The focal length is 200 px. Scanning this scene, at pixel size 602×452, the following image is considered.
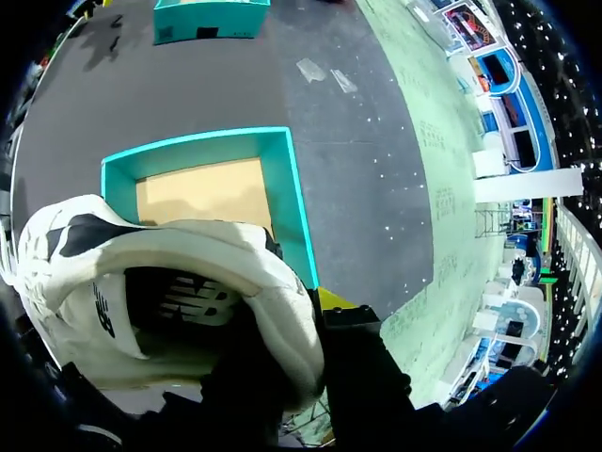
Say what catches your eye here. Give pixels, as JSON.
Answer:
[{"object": "white shoe", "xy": [159, 292]}]

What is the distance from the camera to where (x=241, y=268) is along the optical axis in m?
0.068

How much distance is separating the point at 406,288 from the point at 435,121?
2.441 metres

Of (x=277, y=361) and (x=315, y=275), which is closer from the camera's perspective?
(x=277, y=361)

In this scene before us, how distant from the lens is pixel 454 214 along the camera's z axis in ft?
7.907

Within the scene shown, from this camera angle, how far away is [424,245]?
6.165 ft

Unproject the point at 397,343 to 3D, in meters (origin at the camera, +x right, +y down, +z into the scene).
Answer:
(1.101, 1.466, 1.800)

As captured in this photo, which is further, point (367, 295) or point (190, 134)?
point (367, 295)

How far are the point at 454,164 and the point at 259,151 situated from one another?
11.389ft

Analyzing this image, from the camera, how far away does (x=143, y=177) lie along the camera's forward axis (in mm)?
295

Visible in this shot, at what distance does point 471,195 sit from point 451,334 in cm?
291.5

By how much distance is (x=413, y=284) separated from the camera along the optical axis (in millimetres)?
1735

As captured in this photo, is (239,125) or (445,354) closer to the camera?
(239,125)

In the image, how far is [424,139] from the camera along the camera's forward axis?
202.9 centimetres

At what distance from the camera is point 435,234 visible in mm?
2071

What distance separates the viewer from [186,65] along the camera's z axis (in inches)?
12.75

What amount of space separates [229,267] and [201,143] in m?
0.257

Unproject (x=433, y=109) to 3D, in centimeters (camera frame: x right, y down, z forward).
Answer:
(203.0, -167.9, 229.0)
